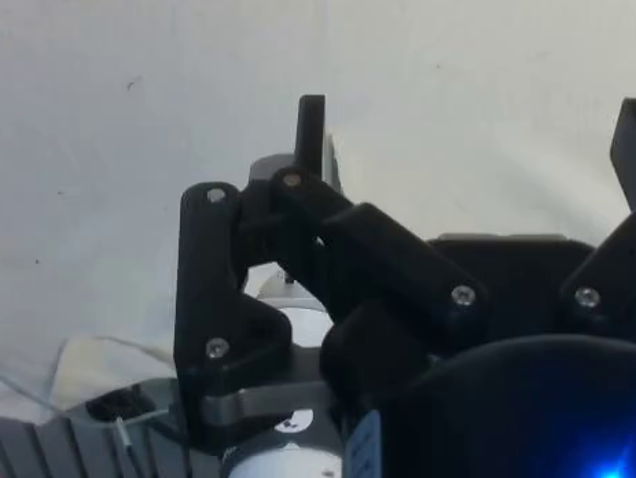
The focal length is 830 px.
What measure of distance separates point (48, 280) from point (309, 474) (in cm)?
29.1

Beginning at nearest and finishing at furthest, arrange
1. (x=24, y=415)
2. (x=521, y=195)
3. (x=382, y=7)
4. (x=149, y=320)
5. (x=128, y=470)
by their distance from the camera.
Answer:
(x=382, y=7) → (x=521, y=195) → (x=149, y=320) → (x=24, y=415) → (x=128, y=470)

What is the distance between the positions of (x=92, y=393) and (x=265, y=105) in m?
0.386

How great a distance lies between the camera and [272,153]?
0.674 meters

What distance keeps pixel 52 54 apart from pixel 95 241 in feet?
0.604

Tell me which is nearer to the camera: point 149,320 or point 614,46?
point 614,46

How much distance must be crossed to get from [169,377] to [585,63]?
487 millimetres

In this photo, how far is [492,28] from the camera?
1.973ft

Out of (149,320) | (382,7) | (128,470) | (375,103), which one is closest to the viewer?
(382,7)

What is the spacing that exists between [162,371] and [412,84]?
387mm

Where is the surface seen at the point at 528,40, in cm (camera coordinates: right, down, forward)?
(15.5, -14.7, 60.9)

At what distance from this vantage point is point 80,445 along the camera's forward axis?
957 mm

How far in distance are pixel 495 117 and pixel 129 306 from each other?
0.379 meters

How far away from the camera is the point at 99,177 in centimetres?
68.6

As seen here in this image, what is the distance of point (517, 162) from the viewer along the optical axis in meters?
0.688

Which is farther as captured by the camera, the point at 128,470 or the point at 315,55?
the point at 128,470

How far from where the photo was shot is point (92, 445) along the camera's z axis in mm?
957

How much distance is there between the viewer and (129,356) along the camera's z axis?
32.65 inches

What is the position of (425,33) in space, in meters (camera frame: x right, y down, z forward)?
(0.078, -0.150, 0.603)

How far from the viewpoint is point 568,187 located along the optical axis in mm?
708

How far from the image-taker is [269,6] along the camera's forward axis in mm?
584

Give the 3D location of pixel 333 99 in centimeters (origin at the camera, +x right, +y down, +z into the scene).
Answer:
(1.2, -10.7, 64.1)

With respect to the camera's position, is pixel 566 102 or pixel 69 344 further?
pixel 69 344
